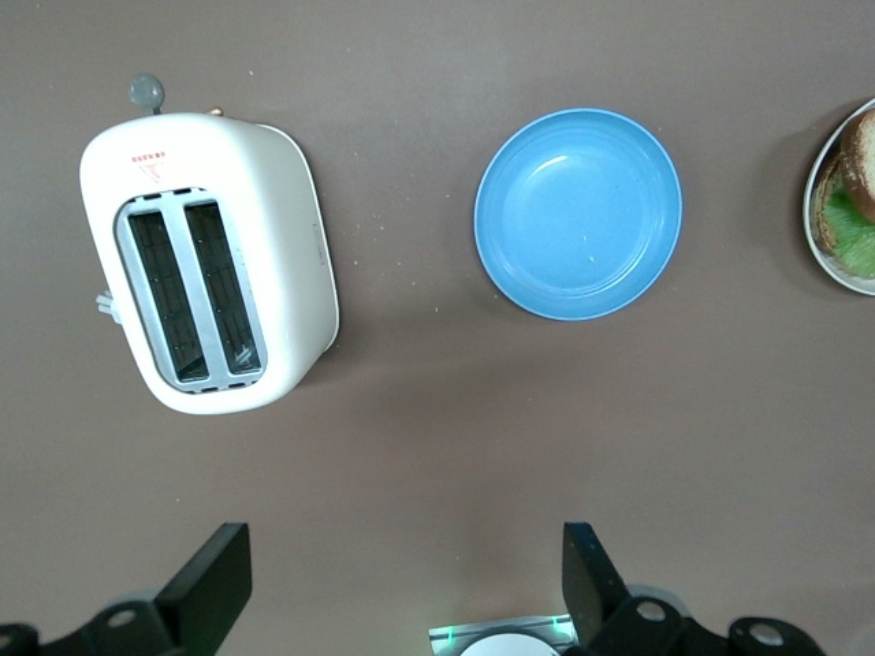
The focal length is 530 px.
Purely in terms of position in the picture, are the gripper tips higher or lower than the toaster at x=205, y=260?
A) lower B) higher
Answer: A
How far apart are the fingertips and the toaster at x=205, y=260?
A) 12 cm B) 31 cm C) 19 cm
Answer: B
